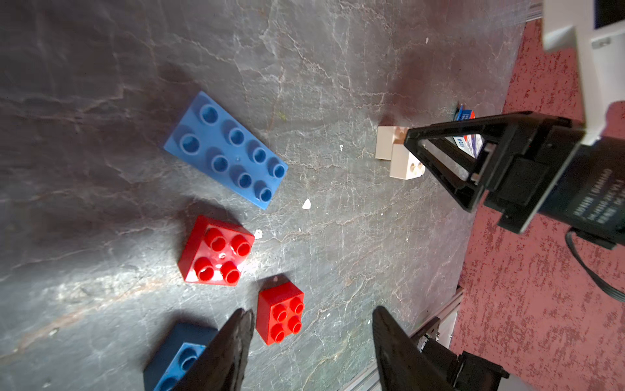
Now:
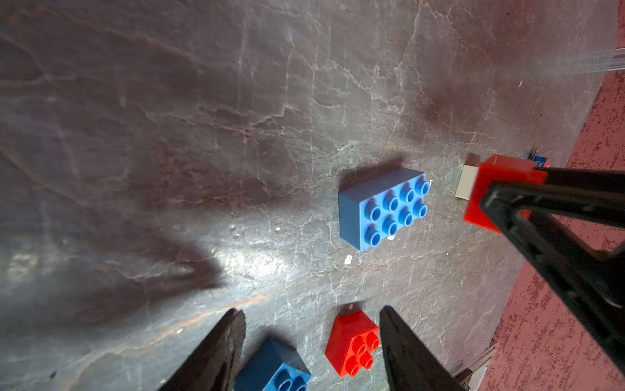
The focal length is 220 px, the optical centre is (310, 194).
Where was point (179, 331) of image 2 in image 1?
[51, 333]
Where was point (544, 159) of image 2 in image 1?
[469, 112]
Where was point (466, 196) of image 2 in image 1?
[388, 157]
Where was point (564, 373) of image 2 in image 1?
[519, 302]
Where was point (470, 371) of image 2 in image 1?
[438, 319]
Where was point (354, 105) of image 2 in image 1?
[218, 79]
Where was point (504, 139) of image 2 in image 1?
[421, 97]
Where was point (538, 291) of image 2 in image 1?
[492, 235]
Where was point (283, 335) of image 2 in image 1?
[196, 318]
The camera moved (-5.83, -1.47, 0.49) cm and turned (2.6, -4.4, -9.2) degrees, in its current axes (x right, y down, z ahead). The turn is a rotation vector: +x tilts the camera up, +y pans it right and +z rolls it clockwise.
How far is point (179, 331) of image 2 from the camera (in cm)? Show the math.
Same point in image 1: (51, 333)
Lens distortion: small, but non-square pixels can throw off triangulation
Estimated depth ~ 10.3 cm
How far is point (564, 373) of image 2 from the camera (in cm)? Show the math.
Same point in image 1: (519, 302)
Lens distortion: small, but non-square pixels can throw off triangulation
Estimated depth ~ 51.7 cm
